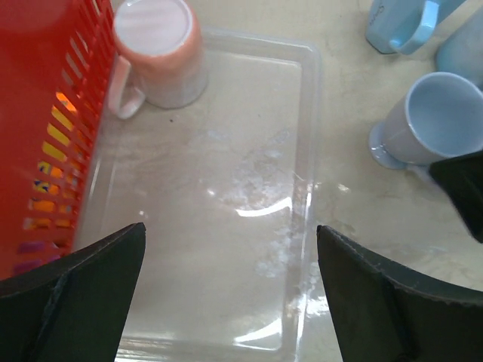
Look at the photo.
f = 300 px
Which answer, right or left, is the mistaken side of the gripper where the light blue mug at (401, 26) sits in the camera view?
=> left
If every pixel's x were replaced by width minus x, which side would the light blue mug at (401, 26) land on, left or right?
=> left
